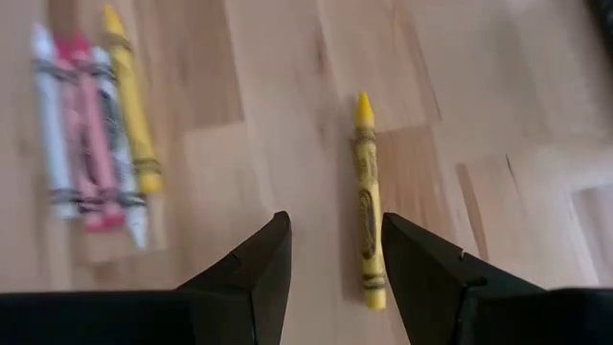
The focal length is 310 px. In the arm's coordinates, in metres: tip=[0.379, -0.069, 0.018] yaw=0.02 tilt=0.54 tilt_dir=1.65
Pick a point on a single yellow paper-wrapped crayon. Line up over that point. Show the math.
Single yellow paper-wrapped crayon: pixel (366, 195)
Where the gripper would land: (338, 225)
Offset right in the picture ≈ 0.011 m
Offset up in the picture ≈ 0.013 m
Picture right, in the arm's axes = (cos(yaw), sin(yaw)) = (cos(0.02), sin(0.02)) = (1.000, 0.020)
Picture up, in the arm's axes = (-sin(yaw), cos(yaw)) = (-0.020, 1.000)
Move = offset right · picture right + offset up · picture up = 0.011 · (1.000, 0.020) + 0.013 · (-0.020, 1.000) = (0.011, 0.013) m
New position = tip + move = (0.379, -0.069) + (0.011, 0.013) = (0.390, -0.056) m
Length of the move = √(0.011² + 0.013²) = 0.017 m
Lined up already (within 0.02 m)? 0.017 < 0.02, so yes
